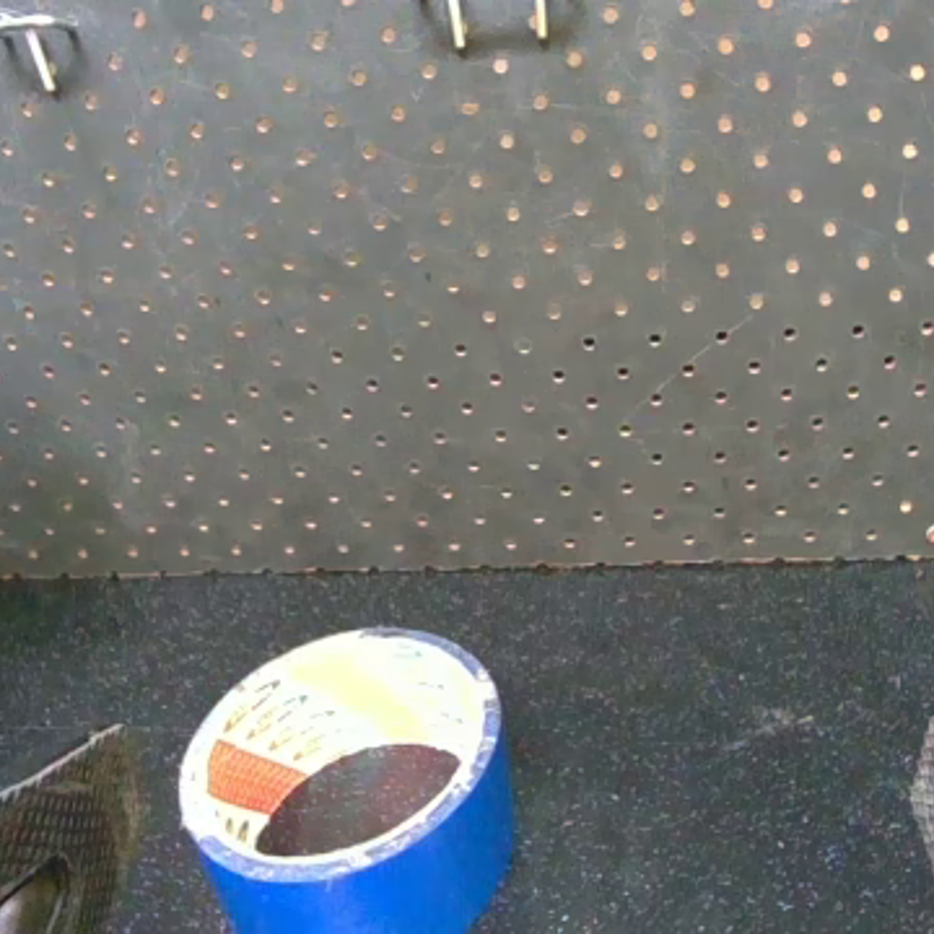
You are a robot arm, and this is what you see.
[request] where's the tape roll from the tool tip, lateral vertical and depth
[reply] To get to the tape roll: 0.065 meters left, 0.151 meters down and 0.132 meters forward.
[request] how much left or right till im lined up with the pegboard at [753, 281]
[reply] It comes to 0.079 meters right.
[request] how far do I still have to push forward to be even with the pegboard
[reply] 0.237 meters.
